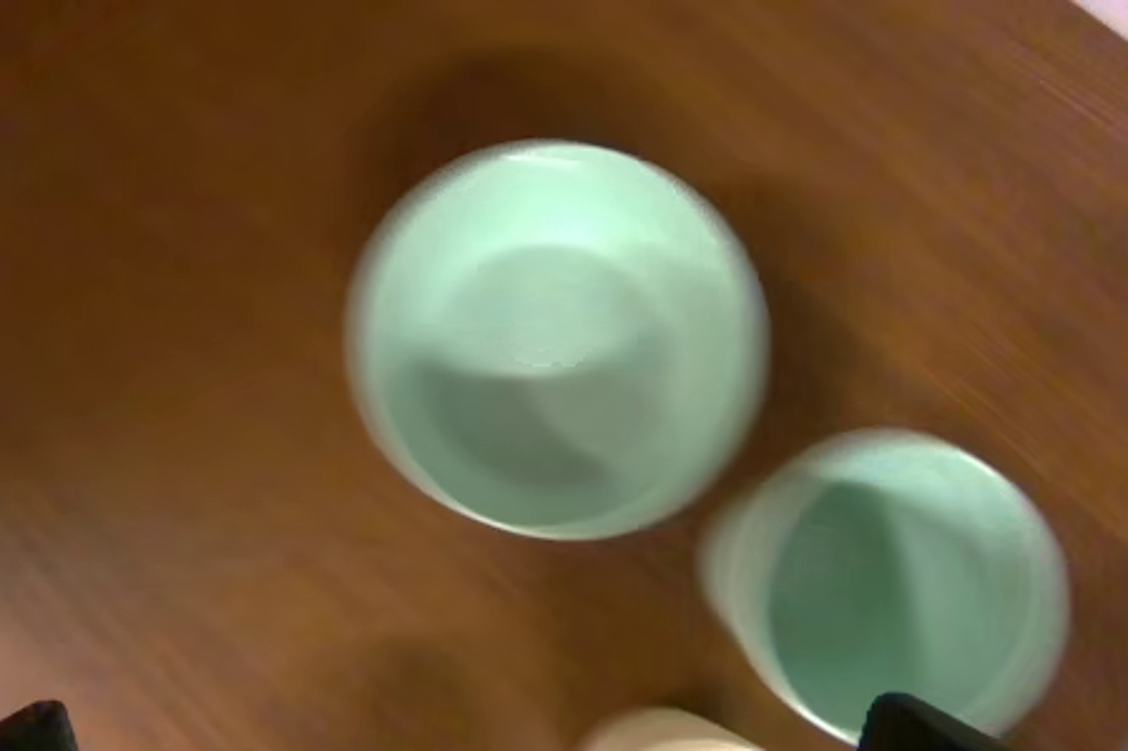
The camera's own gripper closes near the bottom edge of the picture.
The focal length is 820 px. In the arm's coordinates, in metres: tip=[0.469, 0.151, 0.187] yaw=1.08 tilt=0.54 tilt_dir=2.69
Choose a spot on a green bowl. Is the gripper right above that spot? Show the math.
Green bowl: at (558, 317)
Spot straight below the gripper: (487, 597)
Error right in the image ≈ 0.024 m
Error up in the image ≈ 0.100 m
Image right, in the arm's axes = (cos(yaw), sin(yaw)) = (cos(1.08), sin(1.08)) = (0.471, 0.882)
Image up, in the arm's axes = (-sin(yaw), cos(yaw)) = (-0.882, 0.471)
Move = error right × image right + error up × image up = 0.024 × (0.471, 0.882) + 0.100 × (-0.882, 0.471) = (-0.077, 0.068) m
Target = tip + move = (0.469, 0.151) + (-0.077, 0.068) = (0.392, 0.219) m
Length of the move = √((-0.077)² + 0.068²) = 0.103 m
Lined up (within 0.02 m)? 0.103 ≥ 0.02, so no
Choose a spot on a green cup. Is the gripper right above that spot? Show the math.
Green cup: at (883, 566)
Spot straight below the gripper: (487, 597)
Error right in the image ≈ 0.137 m
Error up in the image ≈ 0.012 m
Image right, in the arm's axes = (cos(yaw), sin(yaw)) = (cos(1.08), sin(1.08)) = (0.471, 0.882)
Image up, in the arm's axes = (-sin(yaw), cos(yaw)) = (-0.882, 0.471)
Move = error right × image right + error up × image up = 0.137 × (0.471, 0.882) + 0.012 × (-0.882, 0.471) = (0.054, 0.126) m
Target = tip + move = (0.469, 0.151) + (0.054, 0.126) = (0.523, 0.277) m
Length of the move = √(0.054² + 0.126²) = 0.137 m
Lined up (within 0.02 m)? 0.137 ≥ 0.02, so no
